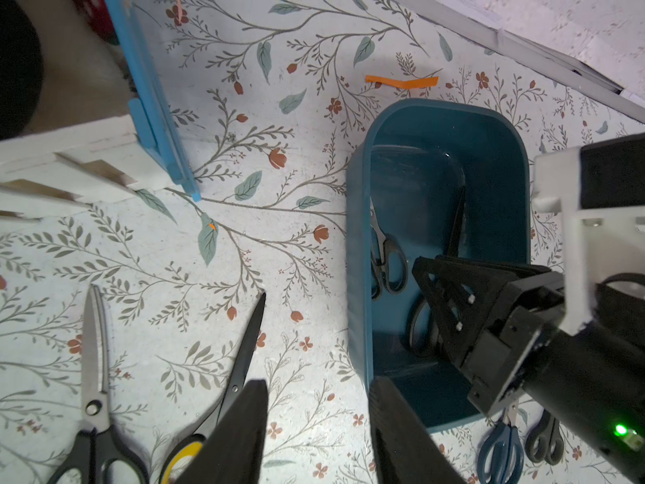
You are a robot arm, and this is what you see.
Operator: Is the left half of the image free of the part of the dark teal storage box at pixel x=436, y=147?
a) yes b) no
Robot: a
Operator: Would shoving the scissors at pixel x=98, y=446 rightward bring it closer to the middle of the picture?
a) yes b) no
Robot: a
